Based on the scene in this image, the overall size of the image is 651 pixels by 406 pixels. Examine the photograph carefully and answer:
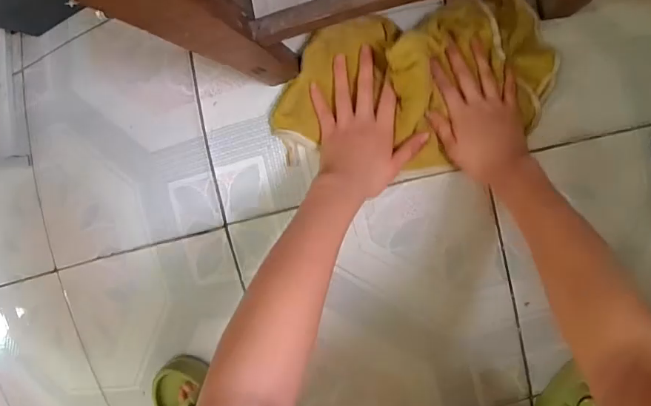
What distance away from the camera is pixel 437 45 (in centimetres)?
44.1

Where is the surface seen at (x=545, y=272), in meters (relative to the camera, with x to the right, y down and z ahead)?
(0.170, 0.056, 0.325)

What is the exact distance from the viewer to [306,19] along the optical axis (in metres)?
0.315

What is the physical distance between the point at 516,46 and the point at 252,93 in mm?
297

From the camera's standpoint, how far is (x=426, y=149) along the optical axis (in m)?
0.464

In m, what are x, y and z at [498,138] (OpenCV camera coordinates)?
(0.172, -0.066, 0.433)

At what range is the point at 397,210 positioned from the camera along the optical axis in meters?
0.495

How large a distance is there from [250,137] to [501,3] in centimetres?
31.5

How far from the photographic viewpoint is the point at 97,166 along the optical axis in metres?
0.550

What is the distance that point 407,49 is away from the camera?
0.421m

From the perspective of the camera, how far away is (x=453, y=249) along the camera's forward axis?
487mm

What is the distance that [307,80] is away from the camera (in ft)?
1.593

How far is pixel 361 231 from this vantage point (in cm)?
50.6

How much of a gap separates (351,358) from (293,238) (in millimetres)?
233

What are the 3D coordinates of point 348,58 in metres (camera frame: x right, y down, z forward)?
(0.021, -0.153, 0.472)

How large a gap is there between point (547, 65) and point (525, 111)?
2.34 inches

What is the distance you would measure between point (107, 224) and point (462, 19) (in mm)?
499
